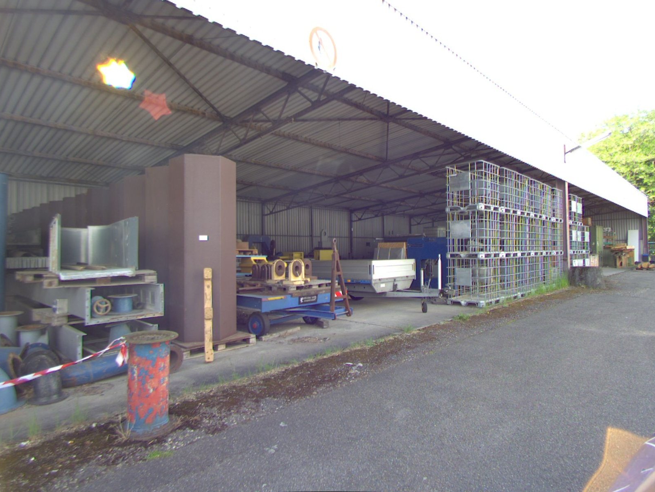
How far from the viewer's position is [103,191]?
27.7 feet

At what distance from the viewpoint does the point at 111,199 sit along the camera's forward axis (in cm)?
785

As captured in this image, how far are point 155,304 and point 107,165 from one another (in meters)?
11.1

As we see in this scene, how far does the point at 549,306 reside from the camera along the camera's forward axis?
33.2ft

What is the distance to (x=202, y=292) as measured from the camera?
5642 millimetres

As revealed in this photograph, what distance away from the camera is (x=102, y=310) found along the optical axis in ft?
15.7

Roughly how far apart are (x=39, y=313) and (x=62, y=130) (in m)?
8.04

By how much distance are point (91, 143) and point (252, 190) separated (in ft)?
29.0

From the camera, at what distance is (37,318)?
5525 millimetres

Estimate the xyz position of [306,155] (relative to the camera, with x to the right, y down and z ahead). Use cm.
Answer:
(-81, -335, 1557)

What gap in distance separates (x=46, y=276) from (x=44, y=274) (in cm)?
7

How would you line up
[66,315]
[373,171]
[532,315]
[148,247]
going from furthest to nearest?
[373,171] > [532,315] > [148,247] > [66,315]

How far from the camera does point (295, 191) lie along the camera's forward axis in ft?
67.8

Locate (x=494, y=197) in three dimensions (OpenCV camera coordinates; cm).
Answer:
(418, -118, 1010)

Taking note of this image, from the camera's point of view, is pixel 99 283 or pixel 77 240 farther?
pixel 77 240

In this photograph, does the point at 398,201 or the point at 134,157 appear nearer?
the point at 134,157

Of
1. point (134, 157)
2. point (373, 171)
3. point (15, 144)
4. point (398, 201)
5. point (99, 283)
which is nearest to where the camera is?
point (99, 283)

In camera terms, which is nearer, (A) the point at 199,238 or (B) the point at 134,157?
(A) the point at 199,238

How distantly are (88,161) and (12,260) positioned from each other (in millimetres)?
8030

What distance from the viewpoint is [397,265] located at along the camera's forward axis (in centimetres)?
973

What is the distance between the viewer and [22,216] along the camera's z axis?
12.7m

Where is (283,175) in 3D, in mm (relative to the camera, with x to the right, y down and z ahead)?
(-1989, -3046, 18205)

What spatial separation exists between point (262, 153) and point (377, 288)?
798 centimetres
